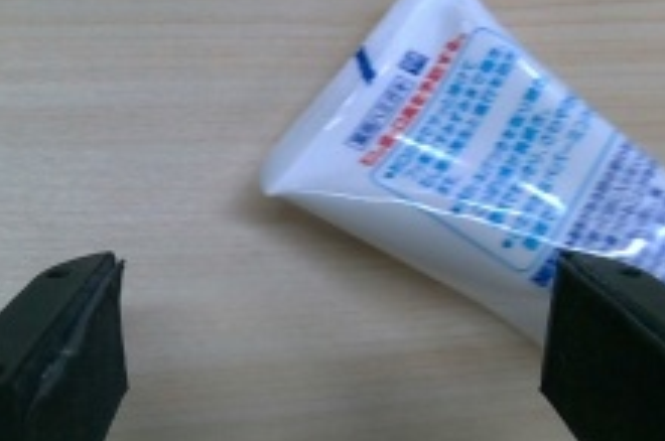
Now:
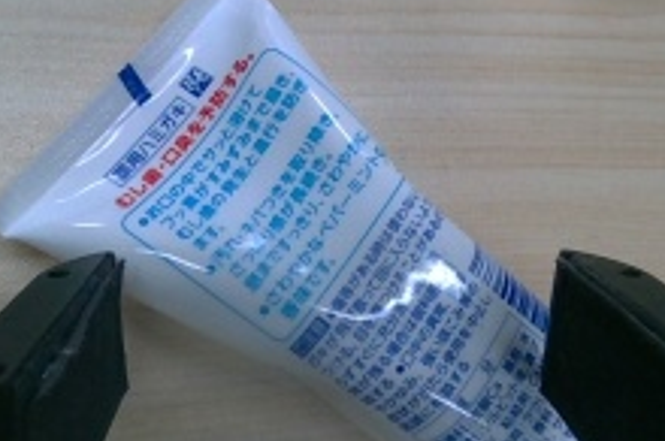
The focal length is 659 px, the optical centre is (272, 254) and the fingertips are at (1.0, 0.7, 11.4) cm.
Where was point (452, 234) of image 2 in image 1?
out of view
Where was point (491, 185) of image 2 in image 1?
out of view
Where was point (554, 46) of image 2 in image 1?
out of view
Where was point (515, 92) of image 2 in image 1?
out of view
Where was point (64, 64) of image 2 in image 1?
[295, 59]
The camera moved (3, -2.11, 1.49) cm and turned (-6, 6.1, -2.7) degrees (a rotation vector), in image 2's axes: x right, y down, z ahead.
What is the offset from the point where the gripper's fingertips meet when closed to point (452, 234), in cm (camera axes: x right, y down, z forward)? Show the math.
Match in image 1: out of view, so can't triangulate
Depth by eye ~ 11.1 cm
Right of the camera = (x - centre x) * depth / focal length = (452 - 272) * 11.1 / 659 = 3.0 cm
Down from the camera = (y - centre y) * depth / focal length = (234 - 254) * 11.1 / 659 = -0.3 cm
From the fingertips = (right, down, depth) - fingertips = (3.0, -0.3, 11.1) - (1.0, 0.7, 11.4) = (2.0, -1.0, -0.3) cm
Between the fingers? maybe
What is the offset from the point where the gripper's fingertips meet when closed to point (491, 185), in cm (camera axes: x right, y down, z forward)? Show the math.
Match in image 1: out of view, so can't triangulate
Depth by eye ~ 15.2 cm
Right of the camera = (x - centre x) * depth / focal length = (491 - 272) * 15.2 / 659 = 5.1 cm
Down from the camera = (y - centre y) * depth / focal length = (185 - 254) * 15.2 / 659 = -1.6 cm
From the fingertips = (right, down, depth) - fingertips = (5.1, -1.6, 15.2) - (1.0, 0.7, 11.4) = (4.1, -2.3, 3.8) cm
Between the fingers? no
